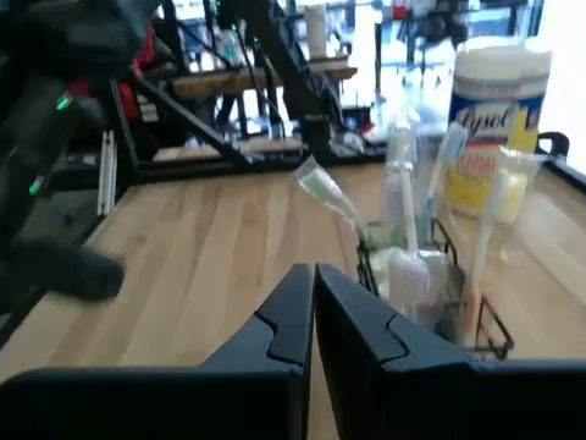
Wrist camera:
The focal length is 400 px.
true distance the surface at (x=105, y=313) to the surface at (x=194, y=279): 10.5 cm.
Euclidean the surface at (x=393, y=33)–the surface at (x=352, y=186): 342.3 cm.
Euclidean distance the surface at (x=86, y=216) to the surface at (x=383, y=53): 356.1 cm.
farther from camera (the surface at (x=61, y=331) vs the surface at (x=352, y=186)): The surface at (x=352, y=186).
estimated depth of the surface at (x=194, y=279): 47.6 cm.
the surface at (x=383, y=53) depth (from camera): 364.1 cm.
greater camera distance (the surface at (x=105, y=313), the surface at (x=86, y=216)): The surface at (x=86, y=216).
